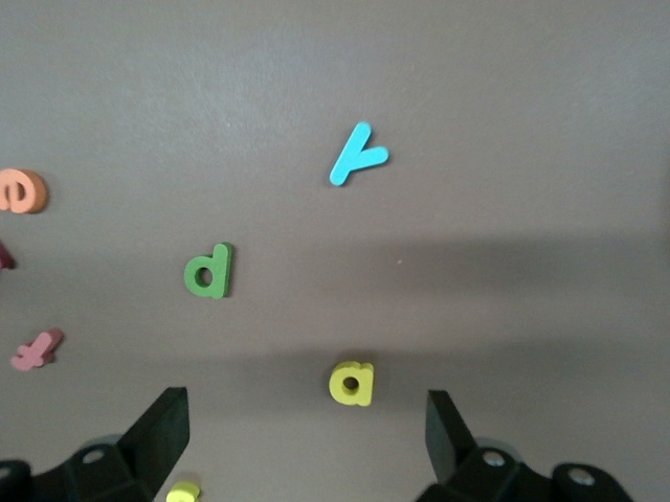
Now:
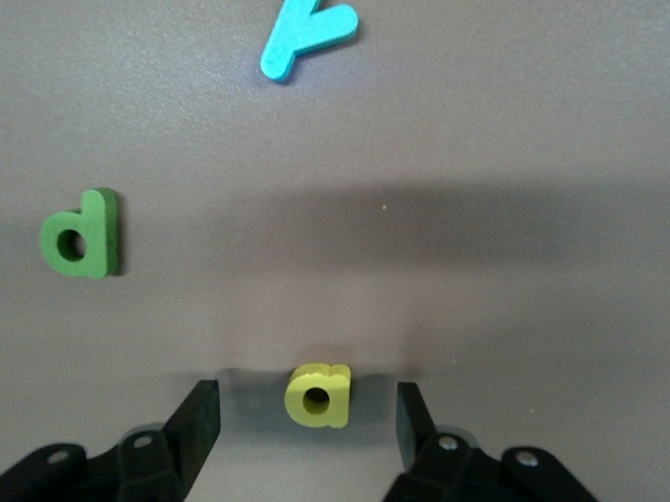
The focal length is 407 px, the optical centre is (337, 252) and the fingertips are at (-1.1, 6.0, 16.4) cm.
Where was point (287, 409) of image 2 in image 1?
[330, 390]
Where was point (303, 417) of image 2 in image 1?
[340, 397]
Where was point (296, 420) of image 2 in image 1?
[336, 399]
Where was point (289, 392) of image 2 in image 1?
[332, 379]
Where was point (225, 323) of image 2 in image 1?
[293, 330]
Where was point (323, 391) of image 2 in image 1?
[355, 379]
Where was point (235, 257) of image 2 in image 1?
[303, 288]
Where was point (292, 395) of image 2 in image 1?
[334, 381]
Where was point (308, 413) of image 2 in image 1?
[344, 394]
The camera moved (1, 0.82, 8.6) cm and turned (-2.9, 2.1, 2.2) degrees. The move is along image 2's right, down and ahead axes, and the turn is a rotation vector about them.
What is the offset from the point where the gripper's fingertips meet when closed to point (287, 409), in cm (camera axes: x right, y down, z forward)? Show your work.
Same point in image 1: (330, 390)
Lens distortion: small
Corrected for the turn = (330, 390) rotated by (2.9, -2.1, -2.2) degrees = (320, 368)
Parallax in y = 368 - 409 = -41 px
Pixels from centre = 368 - 252 = 116 px
Depth = (focal length * move down - pixels from centre * move ahead) / parallax = (407 * 0.82 - 116 * 8.6) / (-41) = (333.74 - 997.6) / (-41) = -663.86 / (-41) = 16.2 cm
Right of the camera = (x - centre x) * depth / focal length = (287 - 337) * 16.2 / 407 = -2.0 cm
Down from the camera = (y - centre y) * depth / focal length = (409 - 252) * 16.2 / 407 = 6.2 cm
From the fingertips = (right, down, depth) - fingertips = (-2.0, 6.2, 16.2) - (-1.1, 6.0, 16.4) = (-0.9, 0.2, -0.2) cm
Is that point where the fingertips would close? yes
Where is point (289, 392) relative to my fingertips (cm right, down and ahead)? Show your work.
Same point in image 1: (332, 379)
Lens distortion: small
Corrected for the turn = (332, 379) rotated by (2.9, -2.1, -2.2) degrees = (322, 357)
Parallax in y = 357 - 392 = -35 px
Pixels from centre = 357 - 252 = 105 px
Depth = (focal length * move down - pixels from centre * move ahead) / parallax = (407 * 0.82 - 105 * 8.6) / (-35) = (333.74 - 903) / (-35) = -569.26 / (-35) = 16.3 cm
Right of the camera = (x - centre x) * depth / focal length = (289 - 337) * 16.3 / 407 = -1.9 cm
Down from the camera = (y - centre y) * depth / focal length = (392 - 252) * 16.3 / 407 = 5.6 cm
From the fingertips = (right, down, depth) - fingertips = (-1.9, 5.6, 16.3) - (-1.1, 6.0, 16.4) = (-0.8, -0.4, -0.1) cm
Is that point where the fingertips would close? yes
